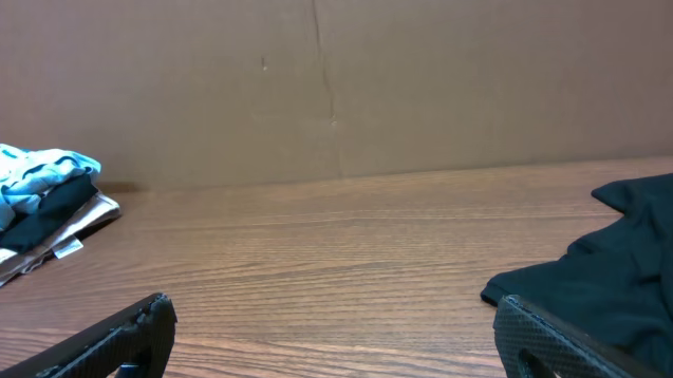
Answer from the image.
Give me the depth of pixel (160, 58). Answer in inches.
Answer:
23.3 inches
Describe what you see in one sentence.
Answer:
A wood-grain surface in front of a plain brownish backdrop has a pile of light blue, black and pale fabric on the left and a dark piece of fabric on the right, with my two black gripper fingers at the bottom corners.
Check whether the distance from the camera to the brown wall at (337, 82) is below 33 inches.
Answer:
yes
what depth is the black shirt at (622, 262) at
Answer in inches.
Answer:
13.2 inches
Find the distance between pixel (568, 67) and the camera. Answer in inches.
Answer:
20.0 inches
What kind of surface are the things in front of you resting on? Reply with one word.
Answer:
Table
